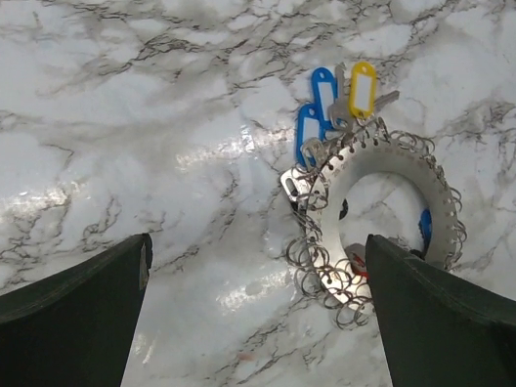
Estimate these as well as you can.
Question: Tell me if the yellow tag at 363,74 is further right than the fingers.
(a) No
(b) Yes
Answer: b

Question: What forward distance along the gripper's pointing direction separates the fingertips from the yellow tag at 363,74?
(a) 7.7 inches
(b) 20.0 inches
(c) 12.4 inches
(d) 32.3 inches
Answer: a

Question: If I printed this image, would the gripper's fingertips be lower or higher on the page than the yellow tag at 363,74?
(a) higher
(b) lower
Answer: b

